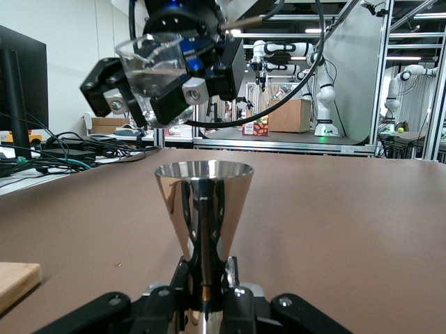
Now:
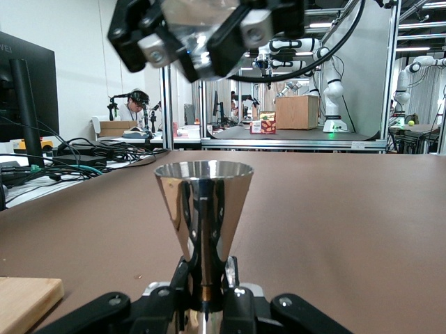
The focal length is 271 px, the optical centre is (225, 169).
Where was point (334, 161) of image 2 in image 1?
[325, 163]
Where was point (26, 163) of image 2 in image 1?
[13, 155]
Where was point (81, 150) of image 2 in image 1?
[71, 144]
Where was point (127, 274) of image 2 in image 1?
[107, 262]
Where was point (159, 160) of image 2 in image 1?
[150, 157]
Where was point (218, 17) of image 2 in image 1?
moved
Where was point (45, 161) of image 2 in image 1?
[33, 154]
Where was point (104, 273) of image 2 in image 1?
[84, 261]
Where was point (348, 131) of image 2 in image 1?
[338, 136]
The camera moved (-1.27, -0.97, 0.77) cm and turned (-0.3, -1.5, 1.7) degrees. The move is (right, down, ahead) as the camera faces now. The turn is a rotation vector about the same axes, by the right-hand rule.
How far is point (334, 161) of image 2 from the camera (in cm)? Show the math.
Match in image 1: (325, 163)
Lens distortion: small
Corrected for the turn = (325, 163) rotated by (0.3, 1.5, -1.7) degrees = (333, 158)
Shift in y = 158 - 161 = -3 px, too small to triangulate
Depth ~ 98.4 cm
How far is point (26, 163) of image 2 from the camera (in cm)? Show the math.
Match in image 1: (13, 155)
Lens distortion: small
Corrected for the turn = (13, 155) rotated by (0.3, 1.5, -1.7) degrees = (24, 160)
Shift in y = 160 - 163 = -3 px, too small to triangulate
Depth ~ 83.5 cm
